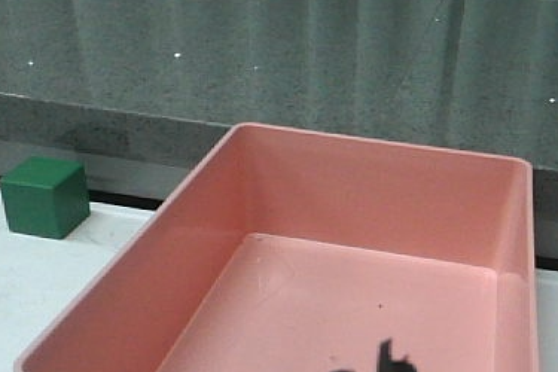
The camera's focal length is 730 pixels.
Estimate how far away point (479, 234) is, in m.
0.593
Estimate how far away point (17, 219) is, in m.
0.611
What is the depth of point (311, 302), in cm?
54.8
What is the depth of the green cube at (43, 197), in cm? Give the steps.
Actual span: about 6.6 cm
Opposite edges: (43, 158), (43, 235)
Apparent span = 235 - 158 = 77 px
Distance from the camera = focal length * actual span / apparent span = 730 * 6.6 / 77 = 62.6 cm
